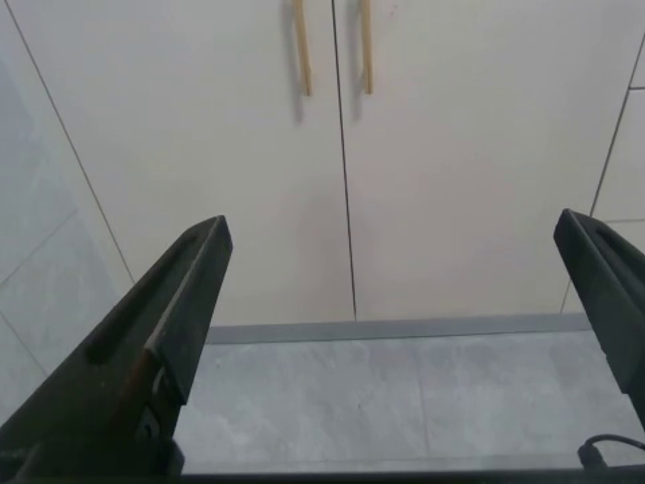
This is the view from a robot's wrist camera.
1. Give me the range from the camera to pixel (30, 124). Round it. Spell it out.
Sixty-five centimetres
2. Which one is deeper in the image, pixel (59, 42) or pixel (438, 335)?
Pixel (438, 335)
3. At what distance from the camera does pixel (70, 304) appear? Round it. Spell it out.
Seventy-two centimetres
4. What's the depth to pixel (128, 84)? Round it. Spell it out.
Sixty-two centimetres
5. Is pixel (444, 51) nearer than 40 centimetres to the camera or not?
Nope
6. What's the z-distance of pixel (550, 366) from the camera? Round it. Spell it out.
Eighty-eight centimetres
